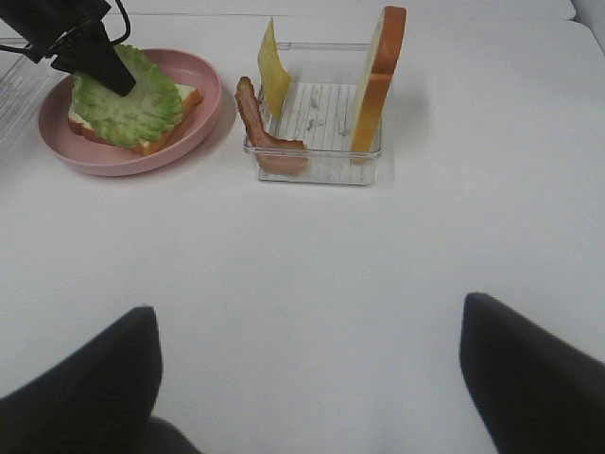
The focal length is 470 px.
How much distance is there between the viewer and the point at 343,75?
1.913 ft

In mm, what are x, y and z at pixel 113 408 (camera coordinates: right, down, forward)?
(-37, 39, 93)

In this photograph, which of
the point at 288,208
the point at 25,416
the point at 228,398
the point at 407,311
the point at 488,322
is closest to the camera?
the point at 25,416

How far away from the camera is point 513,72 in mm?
587

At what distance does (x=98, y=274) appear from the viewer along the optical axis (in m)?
0.425

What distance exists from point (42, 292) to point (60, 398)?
0.389 meters

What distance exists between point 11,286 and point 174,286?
0.477 feet

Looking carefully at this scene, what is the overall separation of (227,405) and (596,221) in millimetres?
358

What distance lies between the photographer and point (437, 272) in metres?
0.407

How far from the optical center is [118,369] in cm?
9.5

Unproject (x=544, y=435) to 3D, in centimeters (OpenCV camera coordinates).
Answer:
(4.3, 4.0, 8.5)

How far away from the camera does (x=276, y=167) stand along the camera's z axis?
47.1 centimetres

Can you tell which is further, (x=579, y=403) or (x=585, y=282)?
(x=585, y=282)

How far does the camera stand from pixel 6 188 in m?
0.500

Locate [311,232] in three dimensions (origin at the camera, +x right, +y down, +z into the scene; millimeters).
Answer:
(8, 21, 443)

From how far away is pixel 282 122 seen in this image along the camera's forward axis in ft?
1.797

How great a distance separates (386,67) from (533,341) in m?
0.357

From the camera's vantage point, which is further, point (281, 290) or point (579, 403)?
point (281, 290)

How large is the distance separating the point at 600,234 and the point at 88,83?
508 millimetres

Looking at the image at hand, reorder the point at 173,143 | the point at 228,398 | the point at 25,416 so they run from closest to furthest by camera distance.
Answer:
the point at 25,416, the point at 228,398, the point at 173,143

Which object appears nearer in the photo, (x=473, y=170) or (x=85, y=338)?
(x=85, y=338)

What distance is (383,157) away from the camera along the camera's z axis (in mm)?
502

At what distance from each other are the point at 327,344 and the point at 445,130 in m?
0.284
